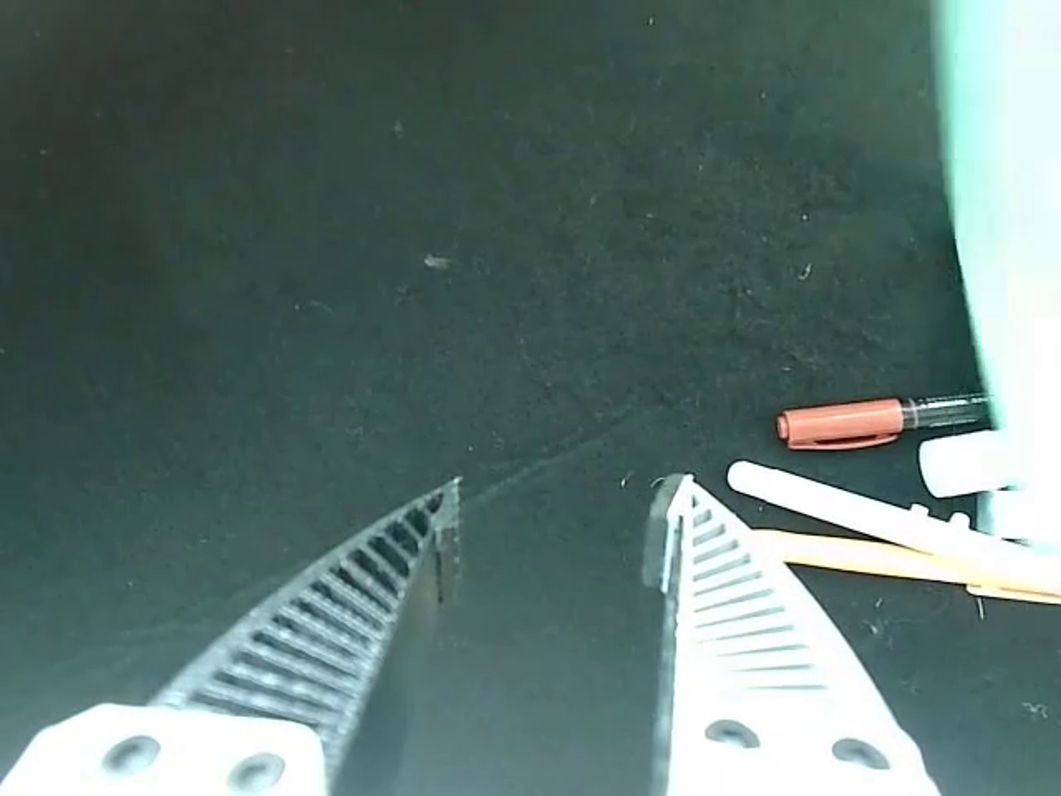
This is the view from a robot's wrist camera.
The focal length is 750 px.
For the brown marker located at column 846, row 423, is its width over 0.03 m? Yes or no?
No.
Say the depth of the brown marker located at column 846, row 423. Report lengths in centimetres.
Somewhere near 28.0 cm.
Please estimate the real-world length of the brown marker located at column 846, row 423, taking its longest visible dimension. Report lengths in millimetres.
My estimate is 73 mm.
